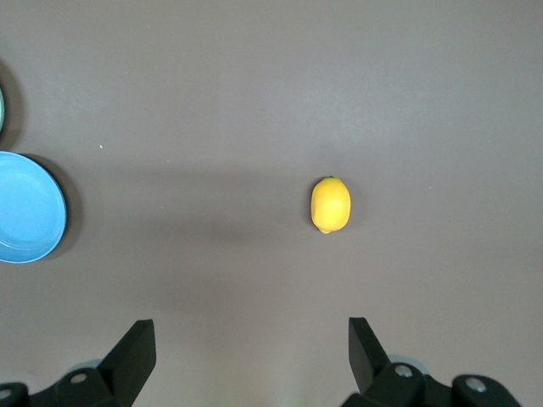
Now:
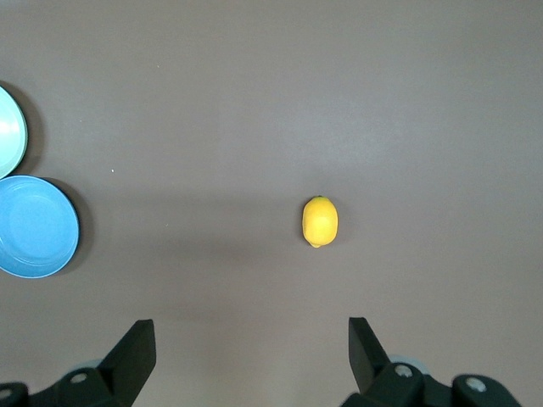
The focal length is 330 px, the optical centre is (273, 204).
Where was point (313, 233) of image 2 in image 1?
[323, 218]
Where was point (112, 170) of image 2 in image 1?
[100, 146]
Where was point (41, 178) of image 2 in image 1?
[23, 154]
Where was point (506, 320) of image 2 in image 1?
[531, 314]
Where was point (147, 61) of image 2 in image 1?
[136, 21]
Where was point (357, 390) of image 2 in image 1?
on the gripper
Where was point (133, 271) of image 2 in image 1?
[126, 257]
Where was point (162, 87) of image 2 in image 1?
[154, 52]
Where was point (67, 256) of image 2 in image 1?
[55, 240]
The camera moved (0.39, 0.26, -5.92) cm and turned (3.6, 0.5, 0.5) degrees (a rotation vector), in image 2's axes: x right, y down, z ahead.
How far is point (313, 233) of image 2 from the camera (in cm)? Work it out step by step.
Same point in image 1: (323, 218)
Lens distortion: small
Corrected for the turn = (323, 218) rotated by (-3.6, -0.5, -0.5) degrees = (320, 238)
Parallax in x = 320 − 313 = 7 px, too small to triangulate
Depth ≈ 56.1 cm
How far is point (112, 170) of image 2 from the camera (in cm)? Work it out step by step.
Same point in image 1: (100, 146)
Lens distortion: small
Corrected for the turn = (100, 146) rotated by (-3.6, -0.5, -0.5) degrees = (97, 168)
Parallax in x = 97 − 112 = -15 px
Pixels from centre = 97 − 273 = -176 px
Depth = (focal length × move right − pixels from centre × move ahead) ÷ parallax = (330 × 0.39 − (-176) × (-5.92)) ÷ (-15) = (128.7 − 1041.92) ÷ (-15) = -913.22 ÷ (-15) = 60.9 cm
